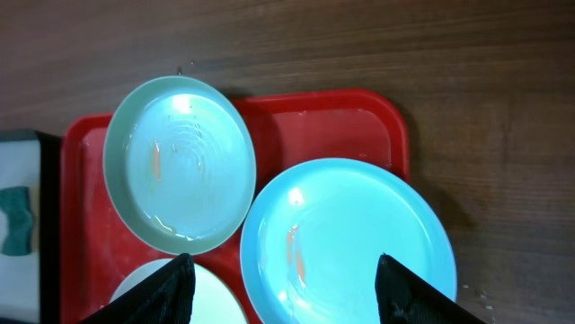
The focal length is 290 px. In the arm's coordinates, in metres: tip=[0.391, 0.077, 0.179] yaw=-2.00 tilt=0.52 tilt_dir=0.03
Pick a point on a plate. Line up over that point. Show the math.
Plate: at (338, 214)
Going straight down, the gripper lands at: (334, 206)
Offset right in the picture ≈ 0.003 m
Offset up in the picture ≈ -0.007 m
Picture right, in the arm's axes = (cos(yaw), sin(yaw)) = (cos(-2.00), sin(-2.00)) = (-0.416, -0.909)
Picture up, in the arm's axes = (-sin(yaw), cos(yaw)) = (0.909, -0.416)
Move = offset right × picture right + offset up × picture up = 0.003 × (-0.416, -0.909) + (-0.007) × (0.909, -0.416) = (-0.008, 0.000) m
New position = tip + move = (0.391, 0.077) + (-0.008, 0.000) = (0.383, 0.077) m
Length of the move = √((-0.008)² + 0.000²) = 0.008 m
Lined up already (within 0.02 m)? 0.008 < 0.02, so yes
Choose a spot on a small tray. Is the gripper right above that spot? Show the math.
Small tray: at (308, 126)
Going straight down, the gripper lands at: (334, 206)
Offset right in the picture ≈ -0.025 m
Offset up in the picture ≈ 0.076 m
Picture right, in the arm's axes = (cos(yaw), sin(yaw)) = (cos(-2.00), sin(-2.00)) = (-0.416, -0.909)
Picture up, in the arm's axes = (-sin(yaw), cos(yaw)) = (0.909, -0.416)
Move = offset right × picture right + offset up × picture up = -0.025 × (-0.416, -0.909) + 0.076 × (0.909, -0.416) = (0.079, -0.009) m
New position = tip + move = (0.391, 0.077) + (0.079, -0.009) = (0.470, 0.068) m
Length of the move = √(0.079² + (-0.009)²) = 0.080 m
Lined up (within 0.02 m)? 0.080 ≥ 0.02, so no
